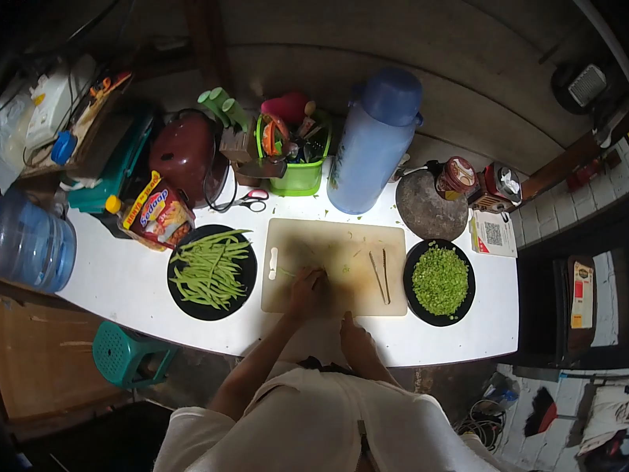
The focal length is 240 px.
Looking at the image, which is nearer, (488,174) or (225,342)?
(225,342)

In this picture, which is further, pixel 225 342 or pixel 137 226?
pixel 225 342

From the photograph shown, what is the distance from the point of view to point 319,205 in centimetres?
62.2

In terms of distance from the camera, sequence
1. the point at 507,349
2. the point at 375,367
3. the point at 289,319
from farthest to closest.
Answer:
the point at 507,349, the point at 289,319, the point at 375,367

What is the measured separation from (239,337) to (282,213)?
31.9 cm

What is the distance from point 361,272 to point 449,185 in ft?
1.020

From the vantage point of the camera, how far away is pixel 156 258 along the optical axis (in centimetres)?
51.3

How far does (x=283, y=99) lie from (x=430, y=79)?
307mm

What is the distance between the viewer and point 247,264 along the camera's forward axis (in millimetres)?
532

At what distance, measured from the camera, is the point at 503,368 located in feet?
3.702

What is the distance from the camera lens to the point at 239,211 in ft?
1.978

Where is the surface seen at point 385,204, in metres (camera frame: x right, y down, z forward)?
(0.195, -0.089, 0.641)

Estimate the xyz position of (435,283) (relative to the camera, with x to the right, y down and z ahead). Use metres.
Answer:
(0.289, 0.111, 0.520)

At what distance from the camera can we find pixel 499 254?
60.8 cm

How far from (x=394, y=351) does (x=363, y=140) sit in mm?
469

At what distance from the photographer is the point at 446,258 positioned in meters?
0.543

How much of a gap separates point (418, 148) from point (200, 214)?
1.984 ft

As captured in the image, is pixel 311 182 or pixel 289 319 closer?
pixel 289 319

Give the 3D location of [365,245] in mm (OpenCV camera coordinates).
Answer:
(123, 23, 580)

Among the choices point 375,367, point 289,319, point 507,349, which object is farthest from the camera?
point 507,349

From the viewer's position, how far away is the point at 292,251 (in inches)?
22.42

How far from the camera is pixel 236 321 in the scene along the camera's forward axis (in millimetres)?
499

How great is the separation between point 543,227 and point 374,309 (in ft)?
5.171
